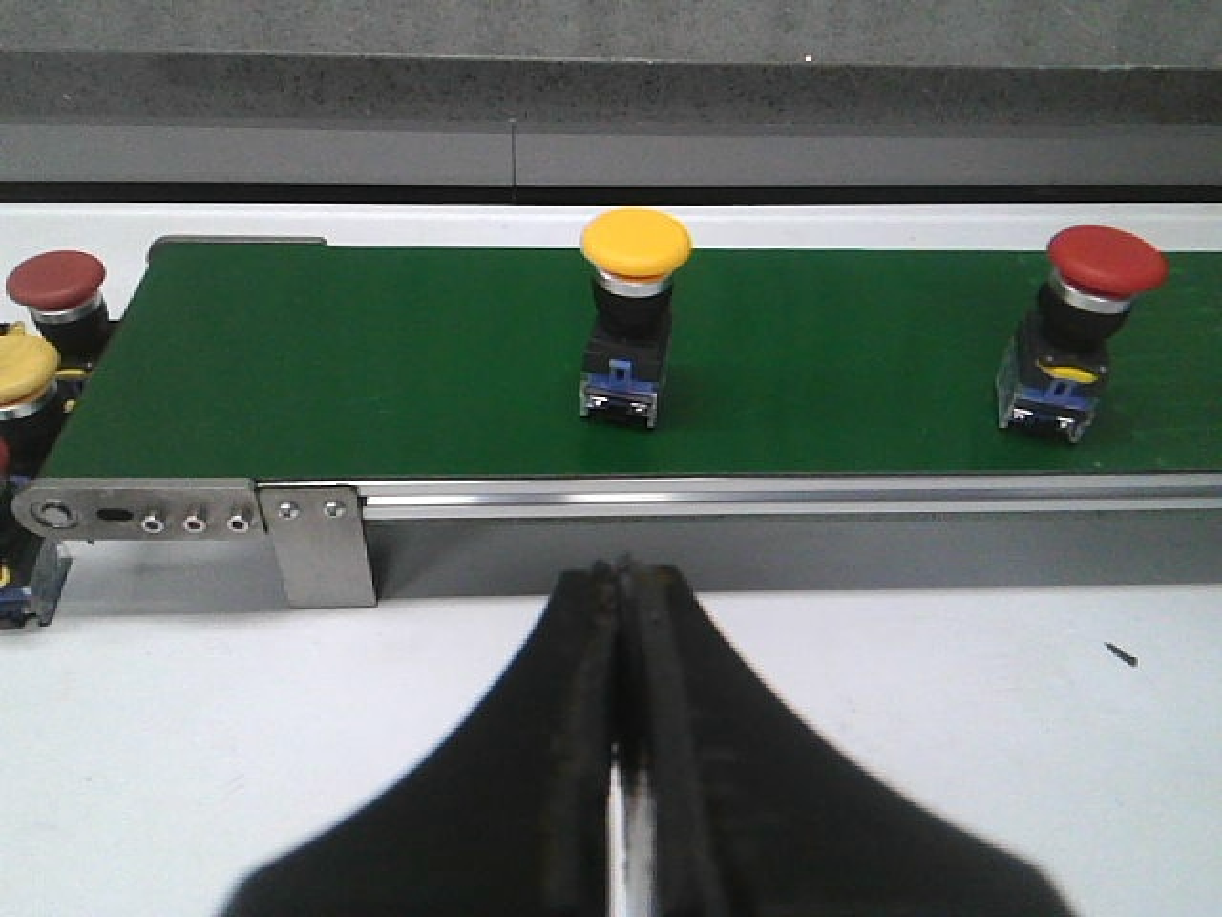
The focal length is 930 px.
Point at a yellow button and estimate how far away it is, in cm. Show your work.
Pixel: (638, 243)
Edge pixels: (581, 243), (690, 243)
Apparent span = 690 − 581 = 109 px
Actual span ≈ 3.7 cm
Distance = focal length × actual span / apparent span = 930 × 3.7 / 109 = 31.6 cm
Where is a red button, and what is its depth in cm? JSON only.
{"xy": [1100, 258], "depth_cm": 32.8}
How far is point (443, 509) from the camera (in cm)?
34.1
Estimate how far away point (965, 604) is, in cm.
39.0
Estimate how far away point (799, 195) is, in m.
0.626
